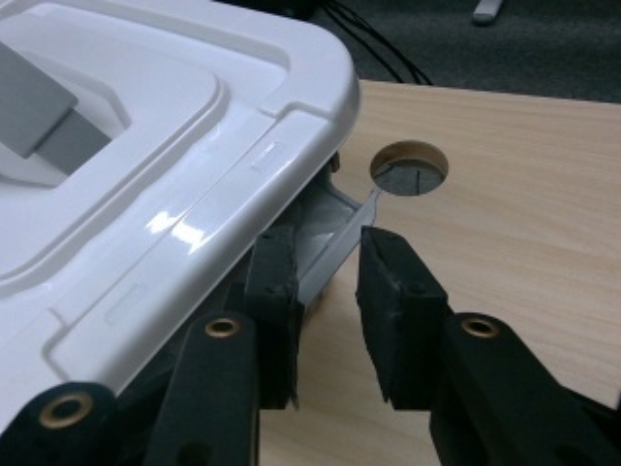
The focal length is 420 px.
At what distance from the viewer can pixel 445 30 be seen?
1.456 metres

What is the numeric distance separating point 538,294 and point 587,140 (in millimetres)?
117

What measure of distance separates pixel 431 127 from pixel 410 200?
6.8 cm

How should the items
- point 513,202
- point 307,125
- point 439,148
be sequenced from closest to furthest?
point 307,125 → point 513,202 → point 439,148

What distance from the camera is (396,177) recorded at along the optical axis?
285 mm

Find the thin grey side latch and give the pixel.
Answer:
(344, 237)

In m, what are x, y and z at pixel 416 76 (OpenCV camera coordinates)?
(0.330, -0.491, 1.338)

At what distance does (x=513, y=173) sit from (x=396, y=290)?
0.220m

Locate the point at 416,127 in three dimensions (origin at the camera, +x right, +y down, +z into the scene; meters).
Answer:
(0.074, -0.074, 0.300)

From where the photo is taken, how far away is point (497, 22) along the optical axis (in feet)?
4.678

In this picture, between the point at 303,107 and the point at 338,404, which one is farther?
the point at 338,404

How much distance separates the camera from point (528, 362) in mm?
64

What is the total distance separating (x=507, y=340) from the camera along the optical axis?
0.229 feet

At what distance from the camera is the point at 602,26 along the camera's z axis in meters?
1.322

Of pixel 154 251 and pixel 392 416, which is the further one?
pixel 392 416

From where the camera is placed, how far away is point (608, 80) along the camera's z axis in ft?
3.898

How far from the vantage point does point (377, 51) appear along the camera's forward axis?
1.454m

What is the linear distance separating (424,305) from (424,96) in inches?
10.86
